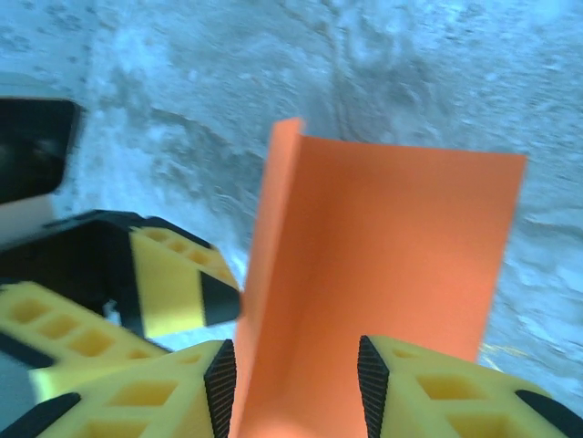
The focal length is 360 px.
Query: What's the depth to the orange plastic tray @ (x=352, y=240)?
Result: around 17.8 cm
